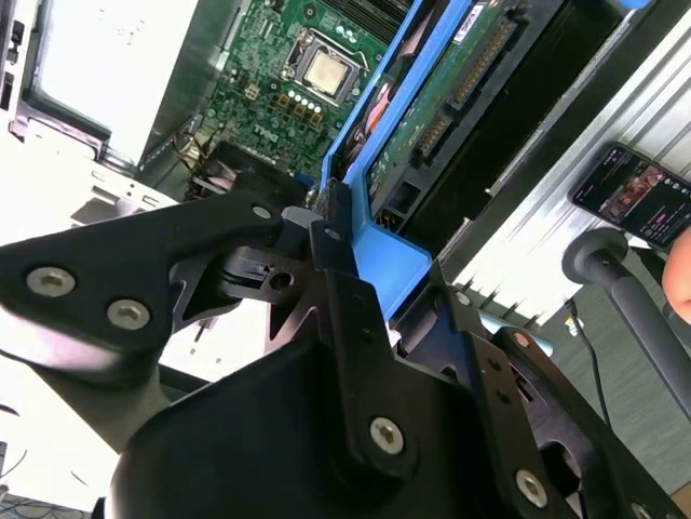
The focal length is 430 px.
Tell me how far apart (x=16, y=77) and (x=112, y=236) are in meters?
0.28

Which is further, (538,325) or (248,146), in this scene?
(538,325)

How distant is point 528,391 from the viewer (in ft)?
0.35

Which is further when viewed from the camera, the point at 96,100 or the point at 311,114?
the point at 311,114

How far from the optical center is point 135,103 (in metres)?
0.29

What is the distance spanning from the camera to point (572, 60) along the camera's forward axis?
10.6 cm

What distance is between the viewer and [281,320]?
0.356 ft

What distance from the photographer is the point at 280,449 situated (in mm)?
62

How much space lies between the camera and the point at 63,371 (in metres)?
0.06

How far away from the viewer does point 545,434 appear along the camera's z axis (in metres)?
0.10

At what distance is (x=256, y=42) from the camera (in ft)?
1.31

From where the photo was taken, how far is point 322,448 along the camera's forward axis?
2.57 inches

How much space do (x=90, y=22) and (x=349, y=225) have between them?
0.25m

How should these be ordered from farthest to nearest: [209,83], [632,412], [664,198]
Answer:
1. [632,412]
2. [664,198]
3. [209,83]

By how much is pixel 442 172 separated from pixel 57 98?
0.29 metres

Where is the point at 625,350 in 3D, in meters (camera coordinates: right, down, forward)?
(1.208, 0.403, 1.815)

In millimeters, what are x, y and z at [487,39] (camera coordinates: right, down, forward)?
(37, -56, 110)

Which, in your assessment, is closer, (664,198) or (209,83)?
(209,83)

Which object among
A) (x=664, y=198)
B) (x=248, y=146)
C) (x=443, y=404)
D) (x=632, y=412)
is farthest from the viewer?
(x=632, y=412)

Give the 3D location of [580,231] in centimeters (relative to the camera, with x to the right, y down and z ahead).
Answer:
(29.3, -3.1, 52.7)

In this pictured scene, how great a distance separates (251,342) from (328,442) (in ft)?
1.89

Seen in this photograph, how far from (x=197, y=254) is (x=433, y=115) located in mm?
76

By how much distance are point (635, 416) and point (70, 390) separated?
8.428 ft
